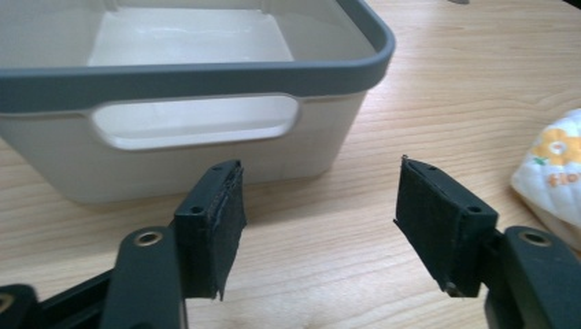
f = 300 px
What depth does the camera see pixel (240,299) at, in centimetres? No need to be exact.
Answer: Pixel (240,299) sits about 14 cm away.
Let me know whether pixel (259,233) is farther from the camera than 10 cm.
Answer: Yes.
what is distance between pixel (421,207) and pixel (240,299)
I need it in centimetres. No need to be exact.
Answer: They're about 10 cm apart.
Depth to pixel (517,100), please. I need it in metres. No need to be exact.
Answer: 0.30 m, roughly.
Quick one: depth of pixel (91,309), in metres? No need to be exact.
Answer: It's about 0.06 m away.
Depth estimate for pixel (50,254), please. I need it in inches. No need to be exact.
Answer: It's 6 in away.
